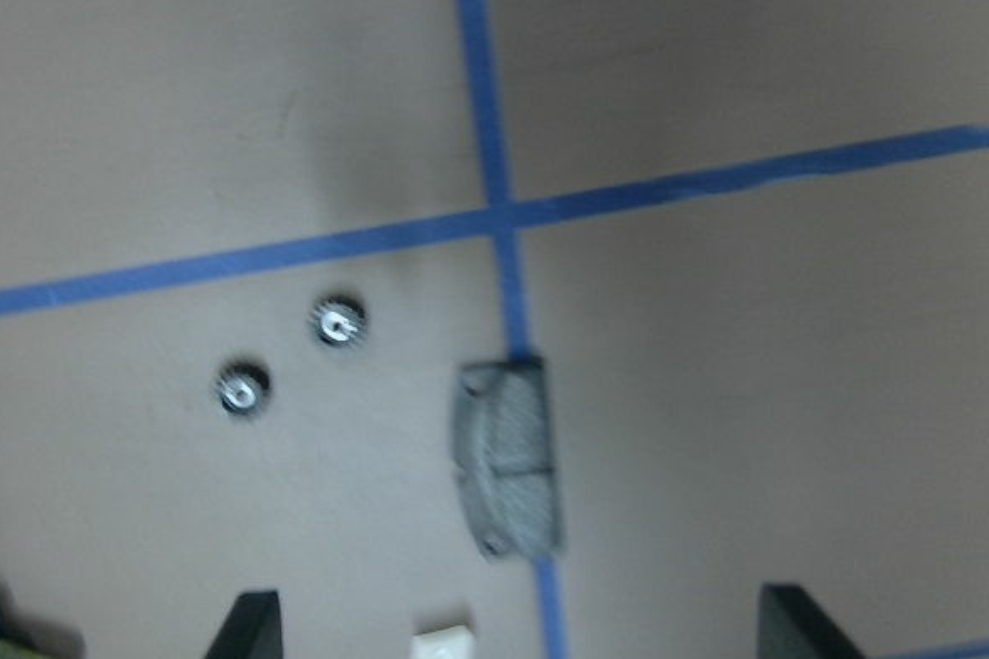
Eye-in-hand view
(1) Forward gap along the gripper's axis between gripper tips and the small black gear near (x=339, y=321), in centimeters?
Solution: 14.4 centimeters
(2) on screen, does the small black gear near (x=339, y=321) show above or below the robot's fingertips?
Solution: above
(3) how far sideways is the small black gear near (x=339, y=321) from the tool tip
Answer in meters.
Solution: left 0.058 meters
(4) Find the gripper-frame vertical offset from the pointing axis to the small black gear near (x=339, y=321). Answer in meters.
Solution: up 0.043 meters
